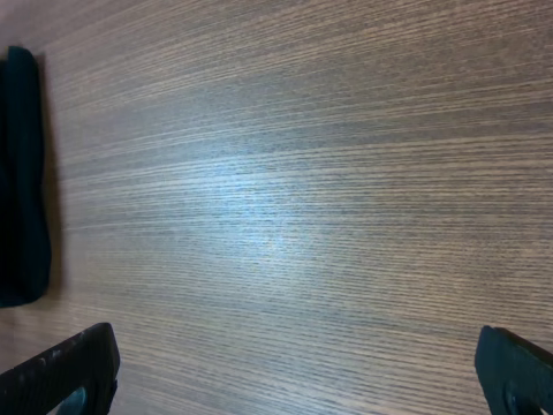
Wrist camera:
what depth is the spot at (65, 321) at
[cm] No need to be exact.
About 34 centimeters from the camera.
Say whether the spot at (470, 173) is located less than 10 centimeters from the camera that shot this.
No.
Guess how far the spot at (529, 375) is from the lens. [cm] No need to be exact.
That's 7 centimeters.
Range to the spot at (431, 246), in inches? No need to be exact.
About 7 inches.
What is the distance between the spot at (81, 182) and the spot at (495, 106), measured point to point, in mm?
323 millimeters or so.
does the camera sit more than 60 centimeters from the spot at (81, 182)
No.
